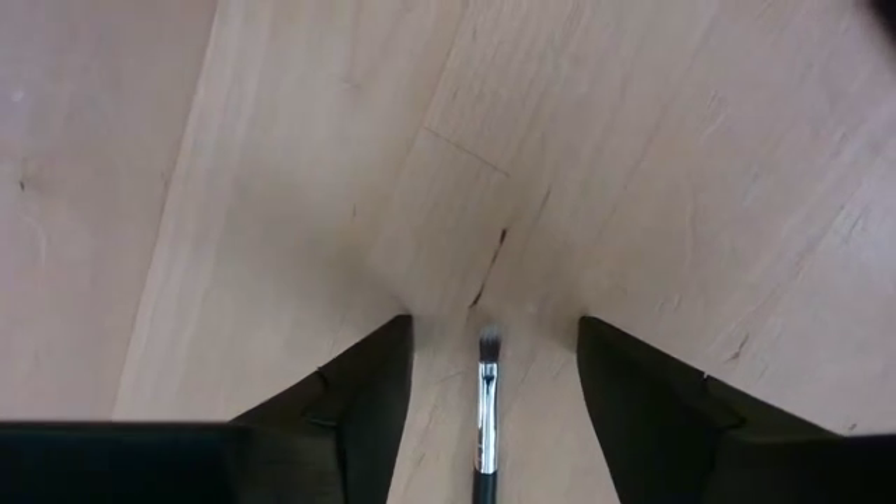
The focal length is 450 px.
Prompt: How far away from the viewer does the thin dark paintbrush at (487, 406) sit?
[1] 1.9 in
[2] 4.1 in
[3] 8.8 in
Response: [2]

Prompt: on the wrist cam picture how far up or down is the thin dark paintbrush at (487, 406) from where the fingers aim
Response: down by 0.5 in

